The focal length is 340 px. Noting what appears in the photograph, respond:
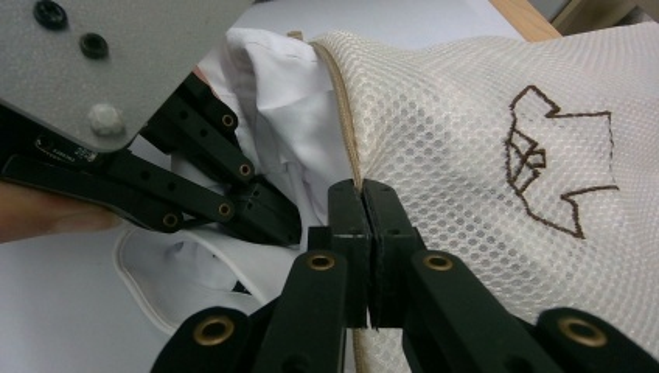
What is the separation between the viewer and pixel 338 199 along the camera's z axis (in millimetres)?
96

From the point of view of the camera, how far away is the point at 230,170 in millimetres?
141

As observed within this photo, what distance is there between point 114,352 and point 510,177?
7.71 inches

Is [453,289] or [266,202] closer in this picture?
[453,289]

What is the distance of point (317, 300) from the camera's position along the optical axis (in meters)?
0.06

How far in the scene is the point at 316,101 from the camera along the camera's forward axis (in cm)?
13.5

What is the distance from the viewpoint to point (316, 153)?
13.4cm

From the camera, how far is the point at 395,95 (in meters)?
0.14

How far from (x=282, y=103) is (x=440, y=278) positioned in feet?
0.32

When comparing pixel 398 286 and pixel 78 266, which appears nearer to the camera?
pixel 398 286

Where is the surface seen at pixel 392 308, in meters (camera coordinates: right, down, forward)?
(0.015, 0.029, 0.080)

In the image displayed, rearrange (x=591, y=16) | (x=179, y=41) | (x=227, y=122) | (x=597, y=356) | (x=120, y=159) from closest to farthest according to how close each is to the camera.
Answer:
(x=597, y=356), (x=179, y=41), (x=120, y=159), (x=227, y=122), (x=591, y=16)

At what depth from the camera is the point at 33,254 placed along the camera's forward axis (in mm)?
166

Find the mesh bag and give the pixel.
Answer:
(465,132)

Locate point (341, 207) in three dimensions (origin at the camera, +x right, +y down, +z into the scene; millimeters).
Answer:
(3, 6, 92)

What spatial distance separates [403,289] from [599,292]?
0.11 metres

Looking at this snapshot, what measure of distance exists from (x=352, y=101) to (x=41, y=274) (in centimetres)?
17.0

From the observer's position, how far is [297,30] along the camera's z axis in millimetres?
272
